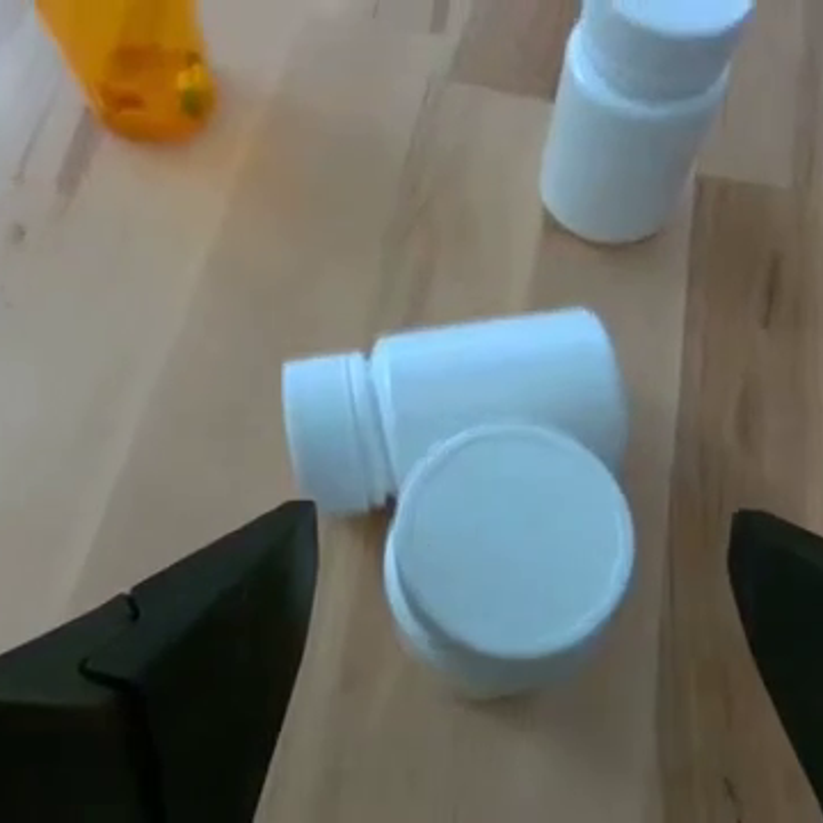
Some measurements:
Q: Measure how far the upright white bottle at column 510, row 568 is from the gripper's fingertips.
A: 6 millimetres in a straight line.
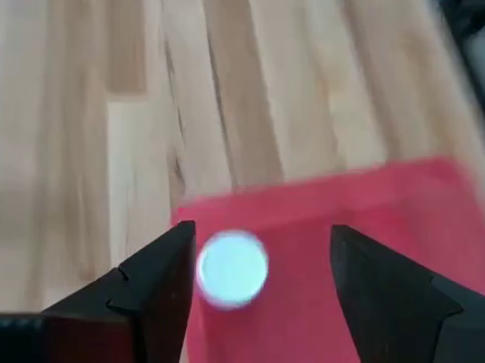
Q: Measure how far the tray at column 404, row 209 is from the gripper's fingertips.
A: 214 millimetres in a straight line.
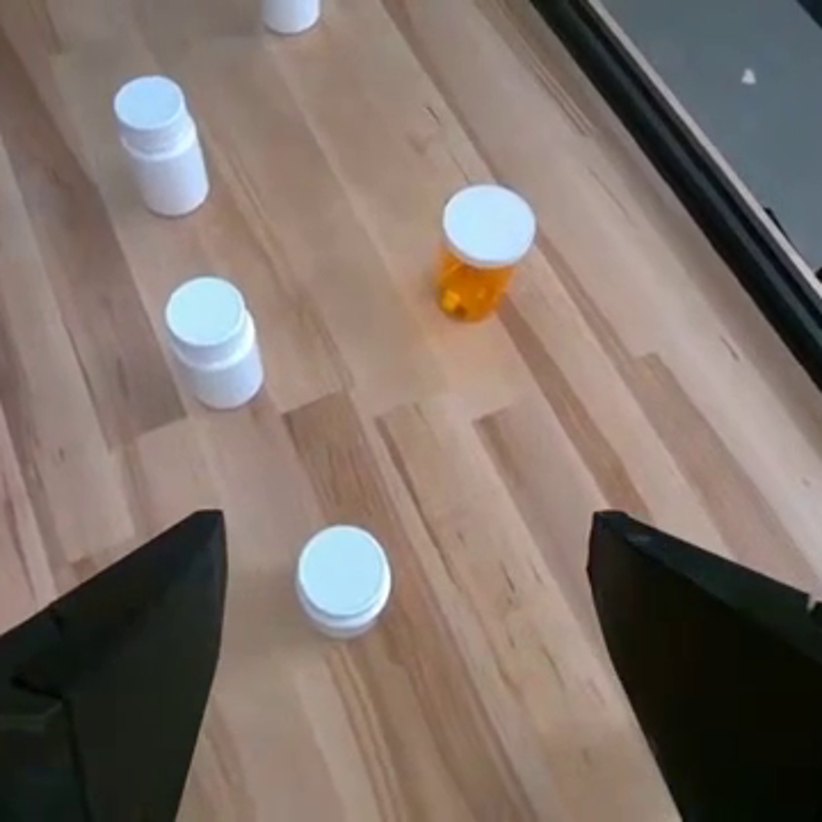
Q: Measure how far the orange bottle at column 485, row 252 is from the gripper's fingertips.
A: 267 millimetres in a straight line.
